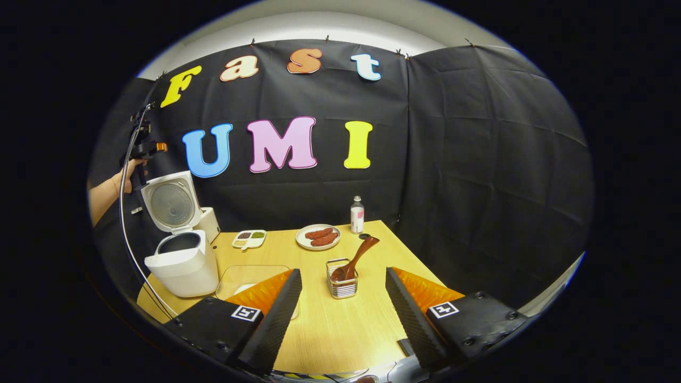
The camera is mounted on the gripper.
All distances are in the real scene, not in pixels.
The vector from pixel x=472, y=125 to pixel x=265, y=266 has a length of one thousand one hundred forty-seven millimetres.
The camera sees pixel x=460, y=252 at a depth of seven hundred eight millimetres.
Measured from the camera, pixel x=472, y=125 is five hundred ninety millimetres away.
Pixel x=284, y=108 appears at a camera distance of seven hundred forty-one millimetres.
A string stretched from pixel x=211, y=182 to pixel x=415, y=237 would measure one thousand two hundred eighty-eight millimetres.
